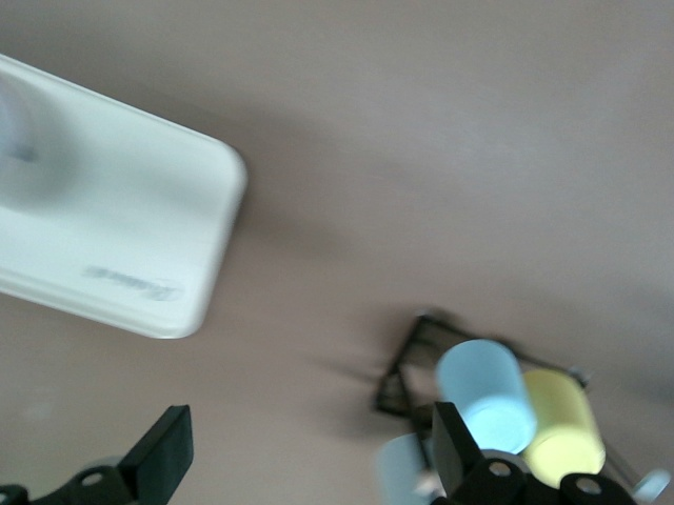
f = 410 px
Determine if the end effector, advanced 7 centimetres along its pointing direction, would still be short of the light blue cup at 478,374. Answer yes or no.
Yes
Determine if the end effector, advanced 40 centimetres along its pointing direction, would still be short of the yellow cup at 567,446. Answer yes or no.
No
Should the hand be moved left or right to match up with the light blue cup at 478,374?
Right for the light blue cup at 478,374.
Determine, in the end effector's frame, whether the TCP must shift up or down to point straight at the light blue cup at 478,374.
It's down.
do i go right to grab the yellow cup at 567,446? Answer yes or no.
Yes
